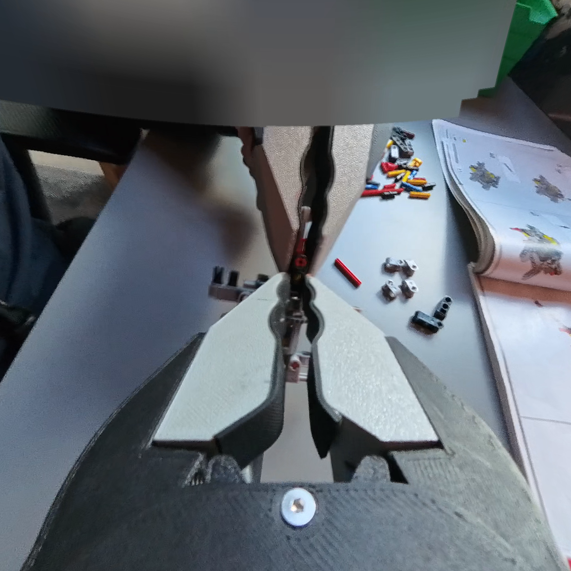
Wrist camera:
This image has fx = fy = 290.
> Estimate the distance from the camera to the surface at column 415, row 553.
4 cm
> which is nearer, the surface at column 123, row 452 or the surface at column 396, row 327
the surface at column 123, row 452
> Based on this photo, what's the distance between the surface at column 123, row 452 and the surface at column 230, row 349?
4 cm
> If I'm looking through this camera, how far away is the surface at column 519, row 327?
23 cm
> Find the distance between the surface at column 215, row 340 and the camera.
9 cm
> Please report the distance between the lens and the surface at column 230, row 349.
9 cm
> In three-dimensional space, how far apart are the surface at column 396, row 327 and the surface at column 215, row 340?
18 cm
